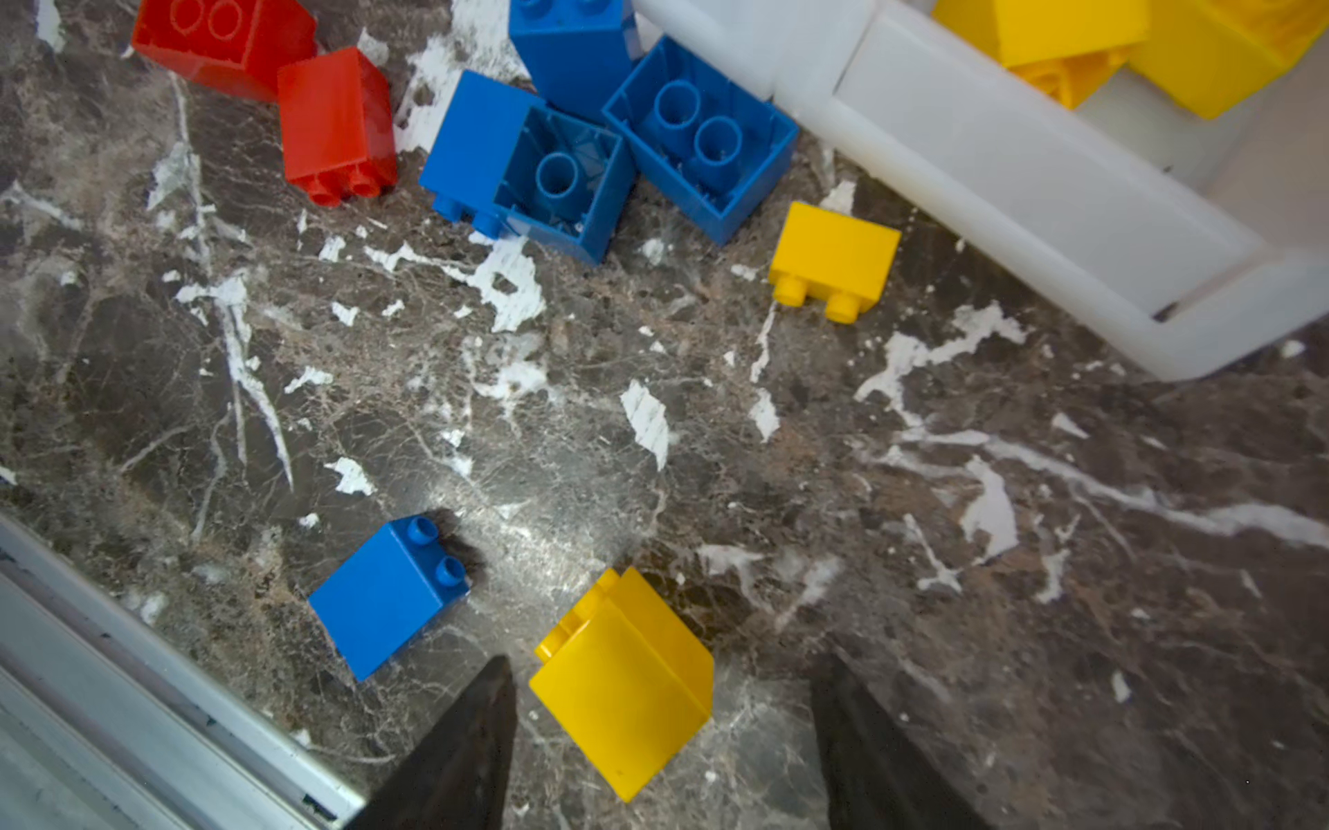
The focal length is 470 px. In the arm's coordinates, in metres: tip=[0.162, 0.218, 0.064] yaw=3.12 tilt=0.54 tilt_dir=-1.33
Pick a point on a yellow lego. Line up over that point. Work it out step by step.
Yellow lego: pixel (625, 681)
Where the gripper would land: (683, 590)
Gap right in the picture ≈ -0.012 m
Gap up in the picture ≈ -0.013 m
Picture right, in the arm's axes = (cos(yaw), sin(yaw)) = (cos(3.12), sin(3.12)) = (-1.000, 0.022)
Picture up, in the arm's axes = (-sin(yaw), cos(yaw)) = (-0.022, -1.000)
Move = gap right * picture right + gap up * picture up = -0.012 * (-1.000, 0.022) + (-0.013) * (-0.022, -1.000) = (0.012, 0.013) m
Target = tip + move = (0.162, 0.218) + (0.012, 0.013) = (0.174, 0.231) m
Length of the move = sqrt(0.012^2 + 0.013^2) = 0.018 m
Lined up already (within 0.02 m)? 0.018 < 0.02, so yes
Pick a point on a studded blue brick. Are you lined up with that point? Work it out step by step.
Studded blue brick: pixel (399, 580)
Where the gripper would land: (683, 590)
Gap right in the picture ≈ -0.089 m
Gap up in the picture ≈ 0.004 m
Picture right, in the arm's axes = (cos(yaw), sin(yaw)) = (cos(3.12), sin(3.12)) = (-1.000, 0.022)
Picture up, in the arm's axes = (-sin(yaw), cos(yaw)) = (-0.022, -1.000)
Move = gap right * picture right + gap up * picture up = -0.089 * (-1.000, 0.022) + 0.004 * (-0.022, -1.000) = (0.089, -0.006) m
Target = tip + move = (0.162, 0.218) + (0.089, -0.006) = (0.251, 0.212) m
Length of the move = sqrt(0.089^2 + (-0.006)^2) = 0.089 m
Lined up (within 0.02 m)? 0.089 >= 0.02, so no
